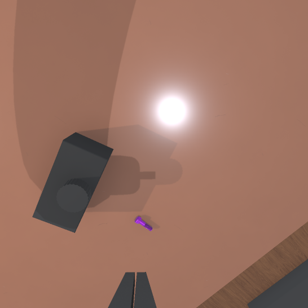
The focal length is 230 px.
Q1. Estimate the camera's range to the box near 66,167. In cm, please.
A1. Somewhere near 24.2 cm.

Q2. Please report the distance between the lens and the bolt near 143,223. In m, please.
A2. Its depth is about 0.312 m.

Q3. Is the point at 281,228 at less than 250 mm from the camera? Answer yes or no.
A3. no

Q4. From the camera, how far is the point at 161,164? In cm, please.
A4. 29.8 cm.

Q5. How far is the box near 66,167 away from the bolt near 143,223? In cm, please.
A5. It comes to 13.2 cm.

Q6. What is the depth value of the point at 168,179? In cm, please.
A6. The point at 168,179 sits about 30.4 cm away.

